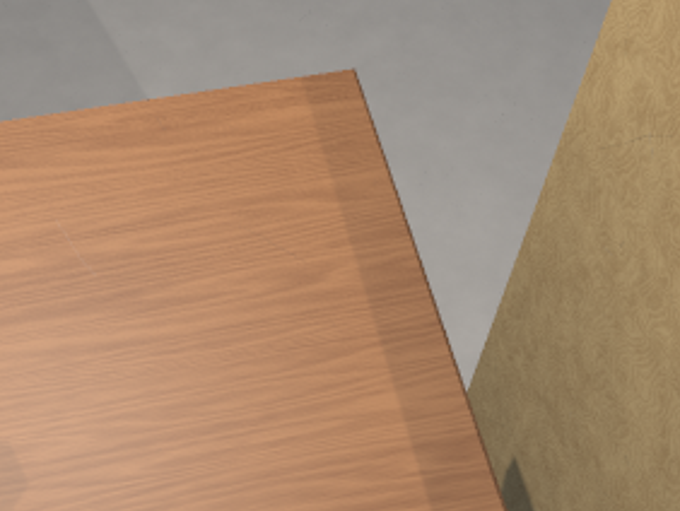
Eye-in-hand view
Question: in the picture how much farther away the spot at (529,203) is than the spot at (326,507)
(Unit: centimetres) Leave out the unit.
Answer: 117.6

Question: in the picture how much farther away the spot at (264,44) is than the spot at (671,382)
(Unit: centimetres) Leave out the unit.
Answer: 120.2

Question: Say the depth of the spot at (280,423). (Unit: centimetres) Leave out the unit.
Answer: 34.8

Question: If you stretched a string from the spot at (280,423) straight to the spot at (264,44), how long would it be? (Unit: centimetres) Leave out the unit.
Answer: 139.9

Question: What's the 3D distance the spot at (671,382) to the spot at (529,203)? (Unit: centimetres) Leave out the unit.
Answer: 104.9

